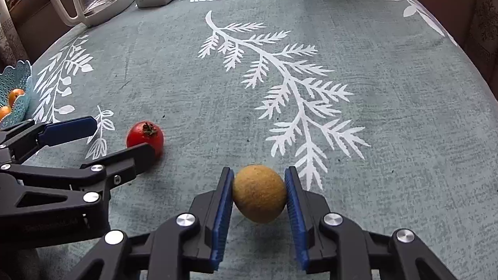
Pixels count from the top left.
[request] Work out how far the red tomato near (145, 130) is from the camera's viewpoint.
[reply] 15.2cm
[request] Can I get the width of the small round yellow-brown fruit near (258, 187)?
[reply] 2.8cm
